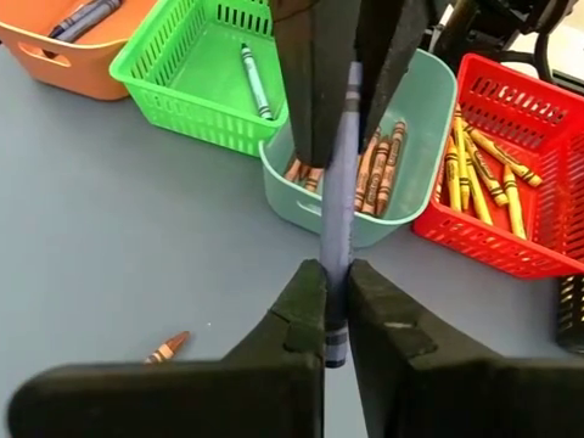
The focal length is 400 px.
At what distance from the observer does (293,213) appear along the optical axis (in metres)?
0.253

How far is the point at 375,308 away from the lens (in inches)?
3.03

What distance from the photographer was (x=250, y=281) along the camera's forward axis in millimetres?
251

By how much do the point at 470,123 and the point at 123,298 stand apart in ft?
0.990

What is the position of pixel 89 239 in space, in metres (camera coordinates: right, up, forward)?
(-0.126, -0.013, 0.248)

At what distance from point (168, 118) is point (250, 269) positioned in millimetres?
117

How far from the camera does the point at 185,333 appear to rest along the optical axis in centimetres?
22.8

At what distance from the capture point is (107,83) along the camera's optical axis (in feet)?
0.904

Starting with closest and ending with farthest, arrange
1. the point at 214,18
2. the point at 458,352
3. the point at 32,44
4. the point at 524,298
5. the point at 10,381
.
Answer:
the point at 458,352, the point at 10,381, the point at 32,44, the point at 524,298, the point at 214,18

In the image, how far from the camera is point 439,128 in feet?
0.871

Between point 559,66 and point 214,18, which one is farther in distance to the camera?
point 559,66

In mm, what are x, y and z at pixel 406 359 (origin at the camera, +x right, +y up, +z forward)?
(17, -21, 60)

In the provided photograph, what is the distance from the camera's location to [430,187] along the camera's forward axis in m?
0.230

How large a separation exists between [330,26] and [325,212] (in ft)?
0.140

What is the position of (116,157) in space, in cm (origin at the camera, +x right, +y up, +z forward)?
(-12.3, 4.3, 27.8)

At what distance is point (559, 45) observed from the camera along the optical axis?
424mm

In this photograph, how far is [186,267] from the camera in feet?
0.819

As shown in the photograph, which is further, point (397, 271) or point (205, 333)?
point (397, 271)

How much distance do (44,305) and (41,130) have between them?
0.421 ft

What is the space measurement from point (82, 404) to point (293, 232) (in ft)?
0.777

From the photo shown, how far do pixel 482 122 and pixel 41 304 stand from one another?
349mm

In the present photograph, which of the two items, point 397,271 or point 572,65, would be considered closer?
point 397,271

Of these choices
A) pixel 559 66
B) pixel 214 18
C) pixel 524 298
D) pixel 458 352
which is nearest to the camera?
pixel 458 352
